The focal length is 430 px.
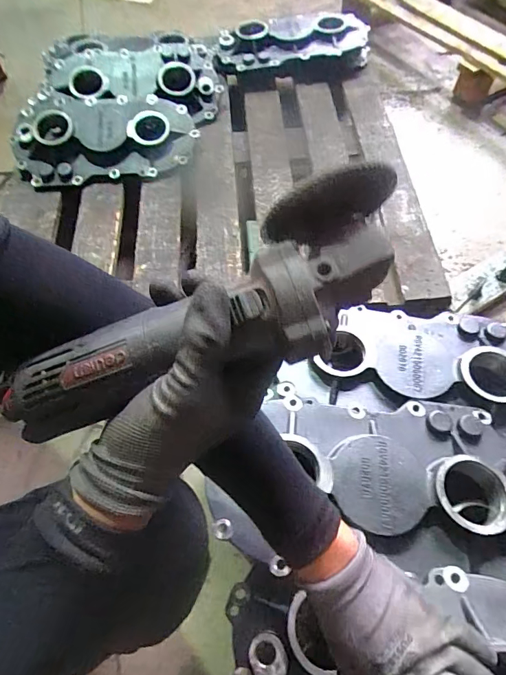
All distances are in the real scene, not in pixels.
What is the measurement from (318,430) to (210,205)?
56.1 cm

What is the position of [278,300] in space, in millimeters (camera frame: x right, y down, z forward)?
(15, -22, 250)

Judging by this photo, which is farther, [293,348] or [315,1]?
[315,1]

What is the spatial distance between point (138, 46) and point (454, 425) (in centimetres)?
105.6

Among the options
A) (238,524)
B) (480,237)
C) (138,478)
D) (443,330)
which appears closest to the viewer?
(138,478)

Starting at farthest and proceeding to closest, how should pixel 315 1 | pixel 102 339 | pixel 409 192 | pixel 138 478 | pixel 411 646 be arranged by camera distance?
pixel 315 1 → pixel 409 192 → pixel 411 646 → pixel 102 339 → pixel 138 478

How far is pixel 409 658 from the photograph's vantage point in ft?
1.132

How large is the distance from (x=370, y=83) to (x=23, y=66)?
0.942 metres

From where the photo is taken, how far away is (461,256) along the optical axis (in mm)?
1020

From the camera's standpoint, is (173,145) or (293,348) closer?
(293,348)

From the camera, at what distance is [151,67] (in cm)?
100.0

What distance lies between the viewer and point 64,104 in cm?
92.8

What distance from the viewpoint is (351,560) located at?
1.190ft

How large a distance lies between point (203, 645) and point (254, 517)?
408 millimetres

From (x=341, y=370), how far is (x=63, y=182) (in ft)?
2.318

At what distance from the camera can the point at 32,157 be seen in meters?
0.899

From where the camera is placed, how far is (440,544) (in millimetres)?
485

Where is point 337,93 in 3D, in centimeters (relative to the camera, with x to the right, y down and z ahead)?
(21.9, -63.6, 110.7)

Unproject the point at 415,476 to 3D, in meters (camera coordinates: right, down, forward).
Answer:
(0.192, 0.164, 0.502)

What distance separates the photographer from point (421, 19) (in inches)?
51.26

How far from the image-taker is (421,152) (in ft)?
3.993

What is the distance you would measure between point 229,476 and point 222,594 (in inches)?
16.02

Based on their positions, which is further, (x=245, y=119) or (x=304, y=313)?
(x=245, y=119)
